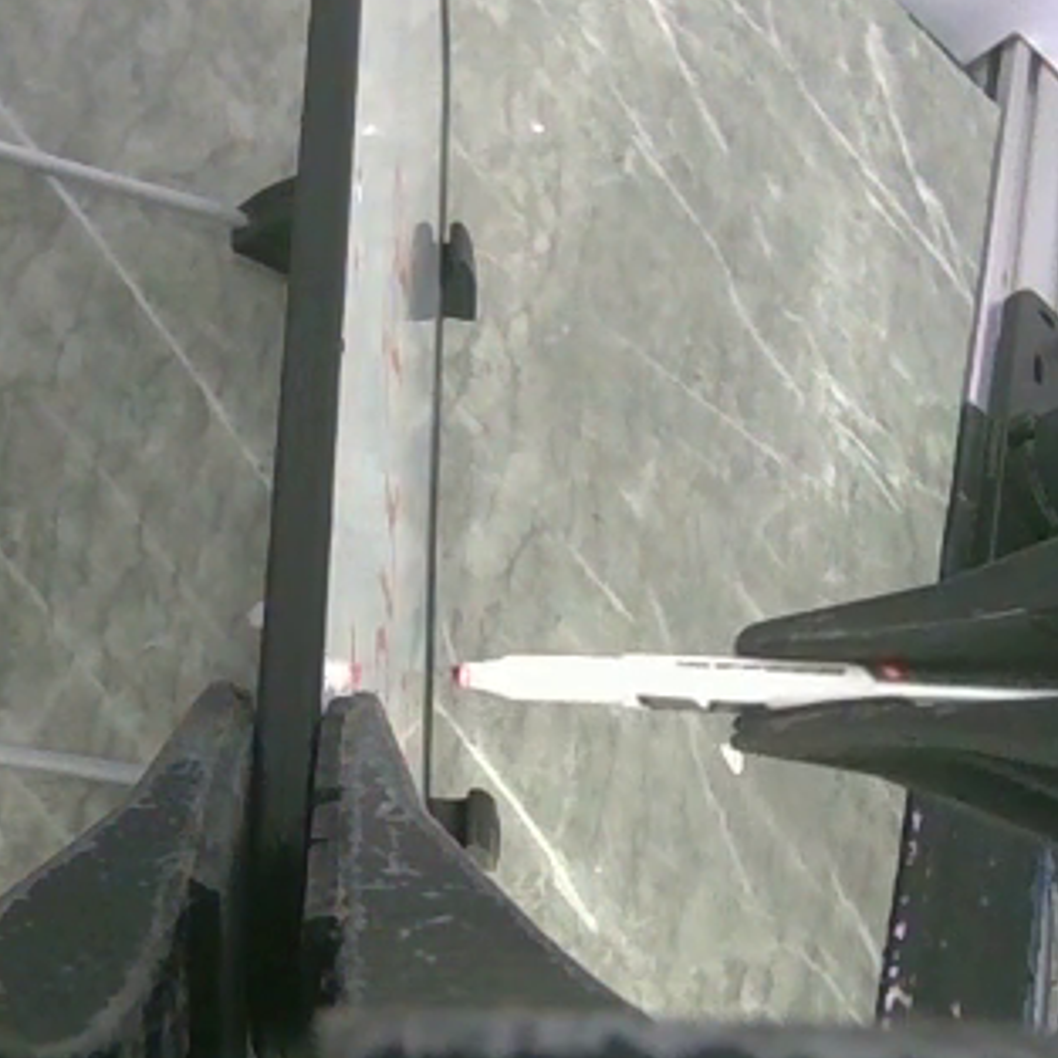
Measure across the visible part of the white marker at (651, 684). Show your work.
True span ≈ 9.3 cm
Edges: (454, 684), (968, 684)
Span in pixels = 968 − 454 = 514 px
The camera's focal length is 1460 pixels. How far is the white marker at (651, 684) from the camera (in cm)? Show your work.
Distance = focal length × true span / span in pixels = 1460 × 9.3 / 514 = 26.4 cm
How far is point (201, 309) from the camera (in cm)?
38.0
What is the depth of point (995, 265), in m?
0.63
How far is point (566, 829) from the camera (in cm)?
38.7
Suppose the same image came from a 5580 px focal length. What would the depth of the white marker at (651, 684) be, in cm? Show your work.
Distance = focal length × true span / span in pixels = 5580 × 9.3 / 514 = 101.0 cm
